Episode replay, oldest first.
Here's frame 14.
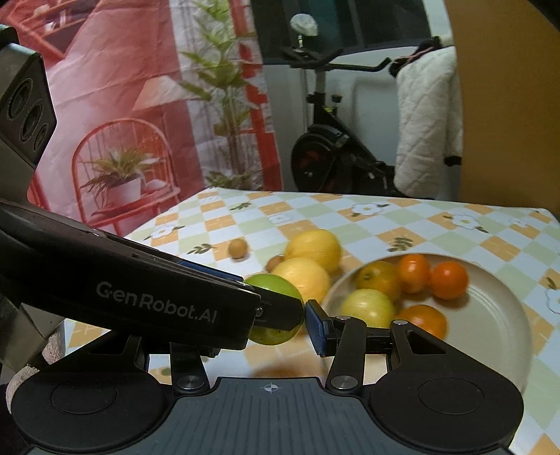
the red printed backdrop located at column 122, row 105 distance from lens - 29.9 inches
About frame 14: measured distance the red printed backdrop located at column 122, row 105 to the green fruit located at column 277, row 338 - 39.7 inches
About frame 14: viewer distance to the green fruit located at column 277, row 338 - 5.3 inches
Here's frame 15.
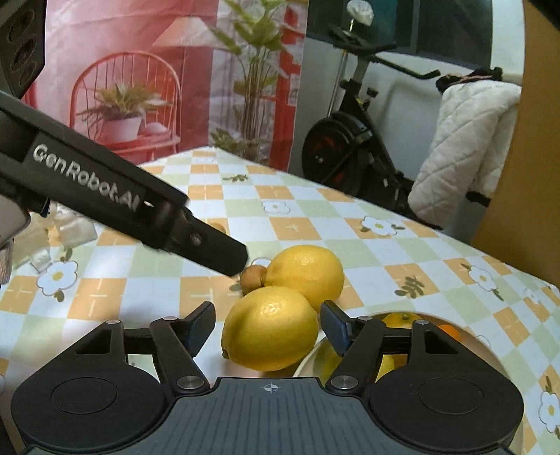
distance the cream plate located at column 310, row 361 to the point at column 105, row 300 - 7.2 inches
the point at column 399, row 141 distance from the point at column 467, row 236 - 24.3 inches
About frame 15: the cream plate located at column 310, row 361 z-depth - 6.0 inches
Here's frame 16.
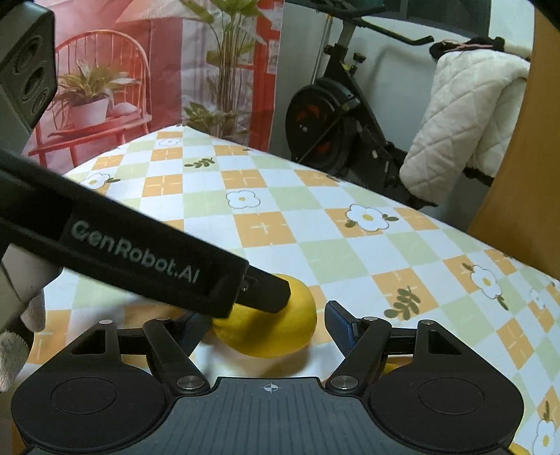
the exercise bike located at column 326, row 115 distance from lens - 40.7 inches
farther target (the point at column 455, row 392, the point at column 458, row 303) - the point at column 458, row 303
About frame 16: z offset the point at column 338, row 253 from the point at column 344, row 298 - 1.6 inches
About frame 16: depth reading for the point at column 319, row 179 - 14.7 inches
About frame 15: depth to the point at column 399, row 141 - 45.6 inches
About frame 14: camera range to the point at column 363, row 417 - 1.7 inches
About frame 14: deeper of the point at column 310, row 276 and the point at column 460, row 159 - the point at column 460, row 159
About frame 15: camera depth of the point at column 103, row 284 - 8.5 inches
